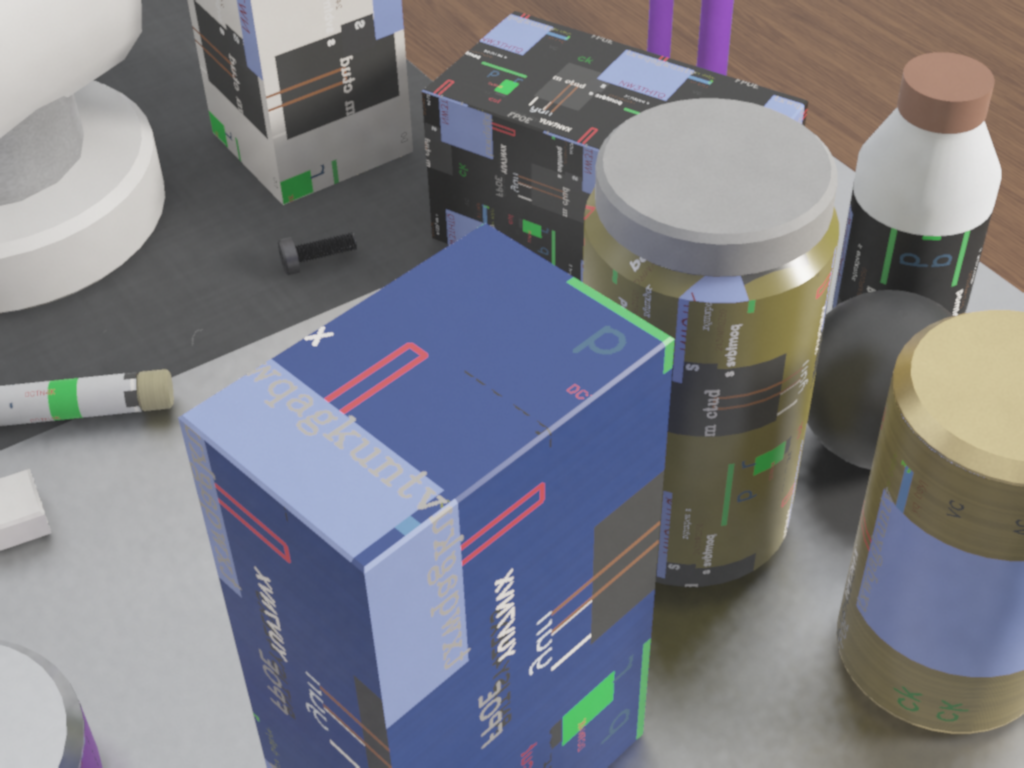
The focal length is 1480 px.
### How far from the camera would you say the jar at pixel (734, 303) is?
405 mm

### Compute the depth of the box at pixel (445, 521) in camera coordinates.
308 mm

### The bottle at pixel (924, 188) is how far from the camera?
508 mm

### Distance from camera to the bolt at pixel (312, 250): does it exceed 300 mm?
Yes

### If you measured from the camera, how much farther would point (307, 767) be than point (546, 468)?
69 mm

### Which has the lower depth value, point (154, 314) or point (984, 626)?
Point (984, 626)

